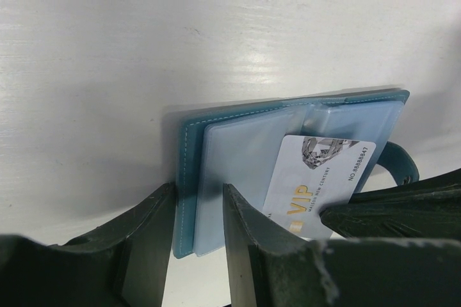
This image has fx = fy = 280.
* **TCP lateral offset to the card holder near (242, 140) (centimeters):** 2.2 right
* **the whitish VIP card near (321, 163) side-to-side offset from the jaws (centimeters):** 7.3 right
* **fingertip plane to the card holder near (242, 140) (centimeters):** 1.4
